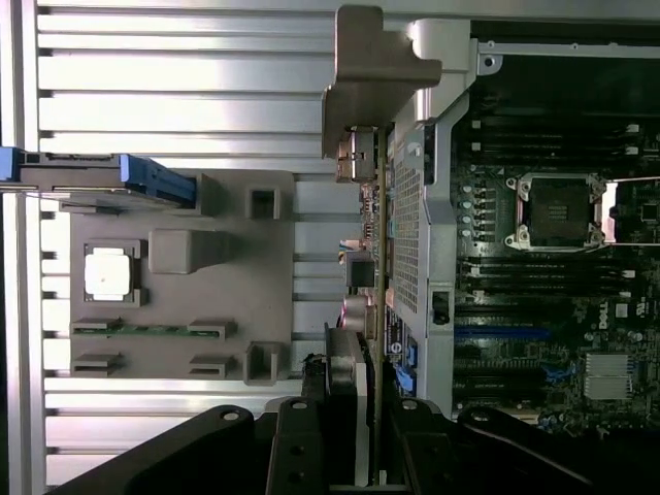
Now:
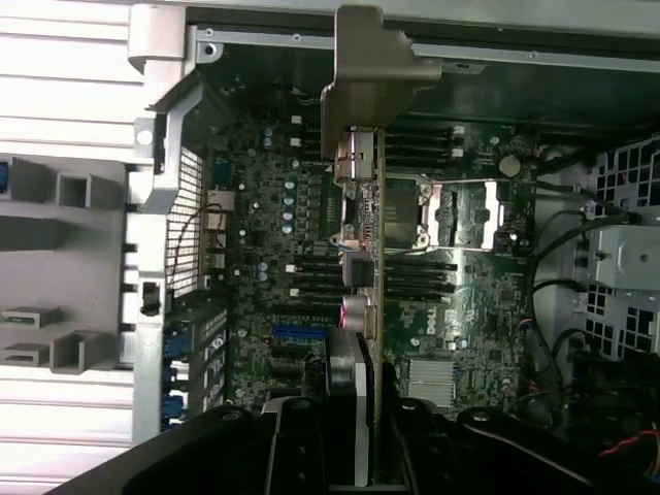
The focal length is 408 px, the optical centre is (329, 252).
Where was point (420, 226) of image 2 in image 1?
[591, 224]
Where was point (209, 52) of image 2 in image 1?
[488, 64]
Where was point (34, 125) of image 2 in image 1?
[199, 139]
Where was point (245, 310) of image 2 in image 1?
hidden
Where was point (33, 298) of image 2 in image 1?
[206, 311]
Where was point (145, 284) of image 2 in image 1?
[437, 293]
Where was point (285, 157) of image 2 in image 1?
[459, 161]
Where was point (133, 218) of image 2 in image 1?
[301, 227]
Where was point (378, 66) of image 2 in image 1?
moved
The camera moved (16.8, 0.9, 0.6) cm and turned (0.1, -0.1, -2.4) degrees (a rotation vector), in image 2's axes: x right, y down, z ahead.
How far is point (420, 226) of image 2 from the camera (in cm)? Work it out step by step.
In image 1: (591, 224)
Lens distortion: small
Corrected for the turn = (591, 224) rotated by (-0.1, 0.1, 2.4) degrees = (593, 236)
Disparity in x = 593 - 420 = 173 px
Pixels from centre = 593 - 329 = 264 px
Depth = (focal length × move right - pixels from centre × move ahead) / disparity = (408 × 16.8 - 264 × 0.6) / 173 = (6854.4 - 158.4) / 173 = 6696 / 173 = 38.7 cm
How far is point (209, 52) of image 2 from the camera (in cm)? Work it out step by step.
In image 1: (488, 64)
Lens distortion: small
Corrected for the turn = (488, 64) rotated by (-0.1, 0.1, 2.4) degrees = (496, 72)
Disparity in x = 496 - 209 = 287 px
Pixels from centre = 496 - 329 = 167 px
Depth = (focal length × move right - pixels from centre × move ahead) / disparity = (408 × 16.8 - 167 × 0.6) / 287 = (6854.4 - 100.2) / 287 = 6754.2 / 287 = 23.5 cm
